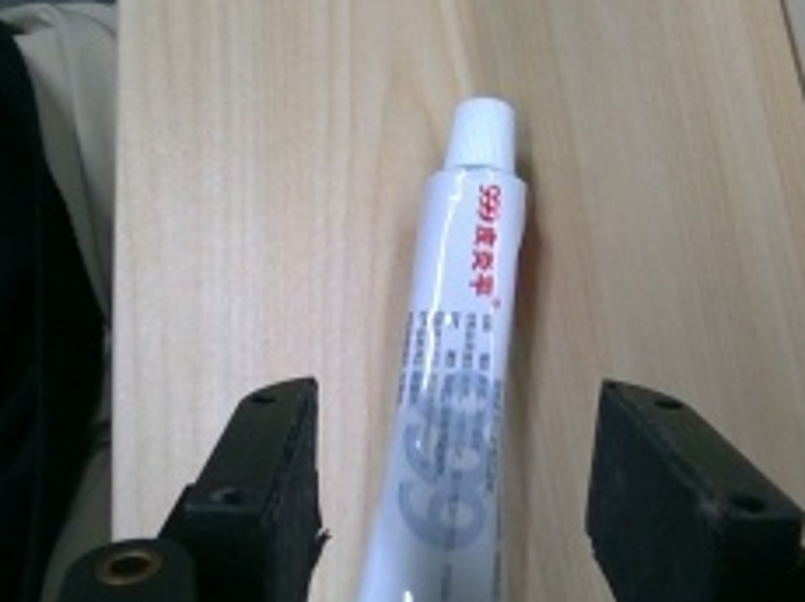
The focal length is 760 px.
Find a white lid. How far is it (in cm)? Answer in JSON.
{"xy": [481, 141], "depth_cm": 15.5}
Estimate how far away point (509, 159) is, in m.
0.15
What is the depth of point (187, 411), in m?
0.17
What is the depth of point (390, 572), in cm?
13.9
